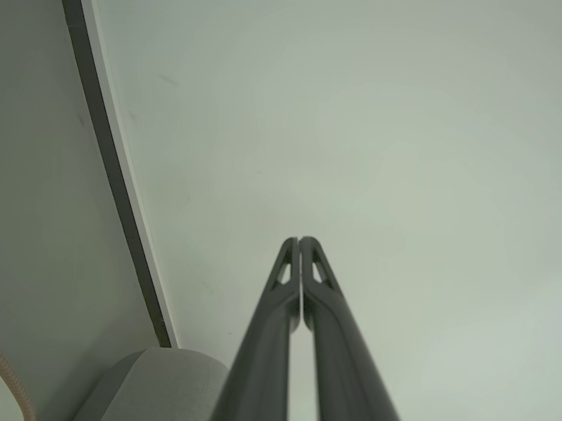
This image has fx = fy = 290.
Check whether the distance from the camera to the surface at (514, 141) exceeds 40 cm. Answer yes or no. Yes.
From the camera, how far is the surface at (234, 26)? 57.2 cm.
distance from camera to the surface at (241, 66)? 60.1 cm.
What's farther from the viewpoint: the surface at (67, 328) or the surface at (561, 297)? The surface at (561, 297).
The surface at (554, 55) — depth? 52.8 cm.
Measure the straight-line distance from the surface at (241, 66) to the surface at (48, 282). 58.3 cm.
